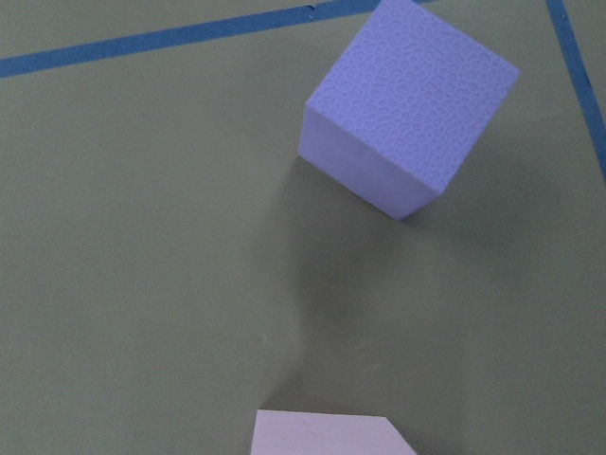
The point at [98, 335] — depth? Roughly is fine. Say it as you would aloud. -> Two hundred twenty millimetres.
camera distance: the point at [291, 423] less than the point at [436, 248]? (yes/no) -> Yes.
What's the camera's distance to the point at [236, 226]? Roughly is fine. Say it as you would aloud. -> Two hundred thirty-two millimetres.
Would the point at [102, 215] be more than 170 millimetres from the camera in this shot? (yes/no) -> Yes.
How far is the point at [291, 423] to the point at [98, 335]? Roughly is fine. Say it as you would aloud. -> One hundred three millimetres.
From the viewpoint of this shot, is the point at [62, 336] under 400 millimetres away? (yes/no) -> Yes.
